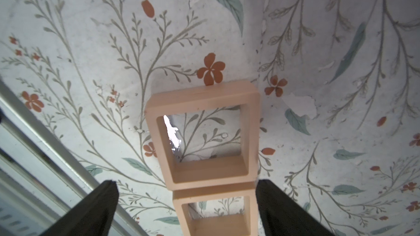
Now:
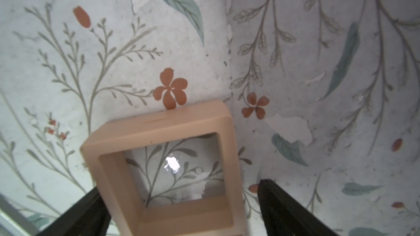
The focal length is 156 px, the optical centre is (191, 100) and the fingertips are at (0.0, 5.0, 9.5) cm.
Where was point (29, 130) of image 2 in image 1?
[95, 98]
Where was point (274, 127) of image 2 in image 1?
[288, 104]
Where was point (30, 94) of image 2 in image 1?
[98, 69]
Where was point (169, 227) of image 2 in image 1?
[201, 174]
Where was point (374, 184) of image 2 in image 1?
[359, 151]
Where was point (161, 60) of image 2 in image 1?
[207, 46]
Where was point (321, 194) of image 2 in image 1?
[317, 157]
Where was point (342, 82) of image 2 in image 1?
[346, 70]
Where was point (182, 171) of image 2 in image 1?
[212, 135]
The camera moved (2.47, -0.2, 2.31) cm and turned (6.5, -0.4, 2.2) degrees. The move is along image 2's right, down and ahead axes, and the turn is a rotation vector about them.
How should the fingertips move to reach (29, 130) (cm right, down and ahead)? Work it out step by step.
In image 1: (95, 98)
Lens distortion: small
Corrected for the turn = (95, 98) rotated by (-6.5, 0.4, -2.2) degrees = (96, 119)
Parallax in x = 96 - 29 = 67 px
Pixels from centre = 96 - 191 = -95 px
Depth = (focal length * move right - pixels from centre * move ahead) / parallax = (156 * 2.47 - (-95) * 2.31) / 67 = (385.32 - (-219.45)) / 67 = 604.77 / 67 = 9.0 cm
Right of the camera = (x - centre x) * depth / focal length = (29 - 191) * 9.0 / 156 = -9.3 cm
Down from the camera = (y - centre y) * depth / focal length = (130 - 100) * 9.0 / 156 = 1.7 cm
From the fingertips = (right, down, depth) - fingertips = (-9.3, 1.7, 9.0) - (0.0, 5.0, 9.5) = (-9.3, -3.3, -0.5) cm
Is that point where the fingertips would close? no
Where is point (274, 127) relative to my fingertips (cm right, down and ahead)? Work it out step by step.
In image 1: (288, 104)
Lens distortion: small
Corrected for the turn = (288, 104) rotated by (-6.5, 0.4, -2.2) degrees = (291, 118)
Parallax in x = 291 - 274 = 17 px
Pixels from centre = 291 - 191 = 100 px
Depth = (focal length * move right - pixels from centre * move ahead) / parallax = (156 * 2.47 - 100 * 2.31) / 17 = (385.32 - 231) / 17 = 154.32 / 17 = 9.1 cm
Right of the camera = (x - centre x) * depth / focal length = (274 - 191) * 9.1 / 156 = 4.8 cm
Down from the camera = (y - centre y) * depth / focal length = (127 - 100) * 9.1 / 156 = 1.6 cm
From the fingertips = (right, down, depth) - fingertips = (4.8, 1.6, 9.1) - (0.0, 5.0, 9.5) = (4.8, -3.4, -0.4) cm
Is that point where the fingertips would close? no
